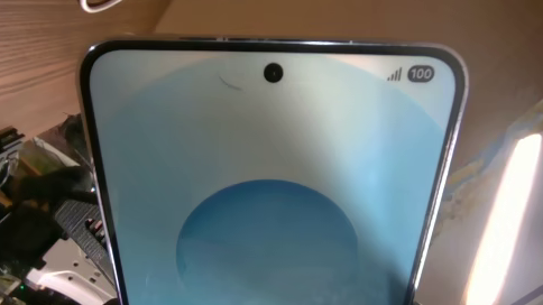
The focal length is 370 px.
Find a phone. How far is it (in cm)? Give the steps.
Location: (272, 142)
Endpoints: (102, 214), (434, 214)
Apparent size = 434 - 102 = 332 px
Physical size: about 7.0 cm
Distance from the camera = focal length * physical size / apparent size = 370 * 7.0 / 332 = 7.8 cm
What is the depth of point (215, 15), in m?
0.803
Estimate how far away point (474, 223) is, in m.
2.442
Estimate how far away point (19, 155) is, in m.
0.588
